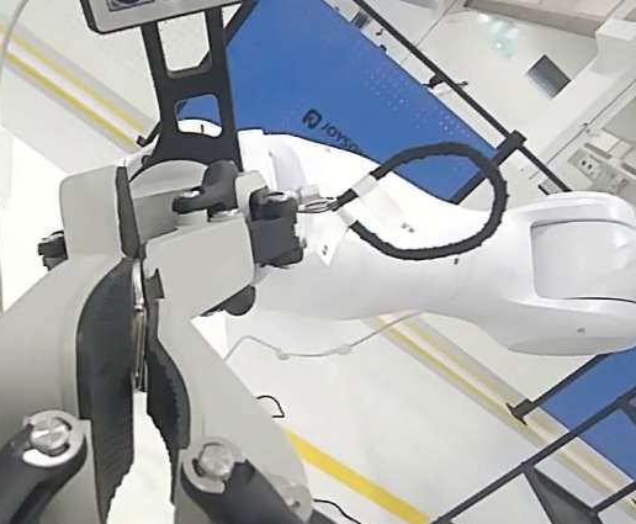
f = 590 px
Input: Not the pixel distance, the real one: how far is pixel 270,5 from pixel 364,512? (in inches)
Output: 92.1 inches
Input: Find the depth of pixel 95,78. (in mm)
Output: 2980 millimetres
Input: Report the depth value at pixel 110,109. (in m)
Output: 3.064 metres
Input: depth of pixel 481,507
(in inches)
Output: 117.8 inches
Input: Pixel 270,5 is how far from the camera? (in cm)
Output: 301.8 centimetres
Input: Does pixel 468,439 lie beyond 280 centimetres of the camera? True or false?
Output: True
